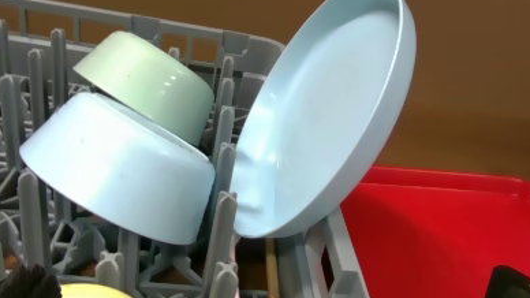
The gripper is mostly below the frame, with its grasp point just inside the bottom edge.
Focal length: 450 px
The scene depth at the blue-white plate near (328, 105) is thirty-one centimetres.
Horizontally, the blue-white plate near (328, 105) is offset from the gripper to the right.
